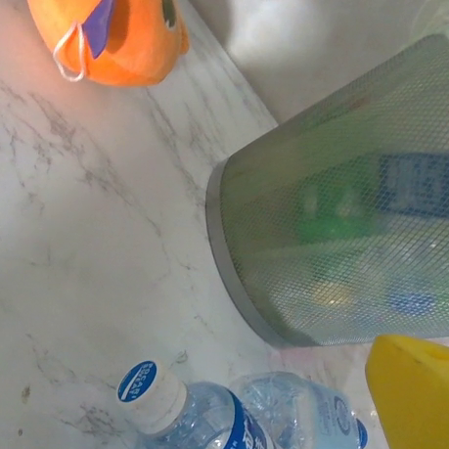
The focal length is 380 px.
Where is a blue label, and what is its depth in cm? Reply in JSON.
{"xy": [134, 385], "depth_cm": 19.0}
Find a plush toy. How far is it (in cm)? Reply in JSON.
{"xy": [106, 39], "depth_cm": 19.7}
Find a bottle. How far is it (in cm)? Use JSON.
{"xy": [307, 418], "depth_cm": 25.9}
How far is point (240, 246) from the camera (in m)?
0.32
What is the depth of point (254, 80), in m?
0.56
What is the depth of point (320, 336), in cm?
33.2
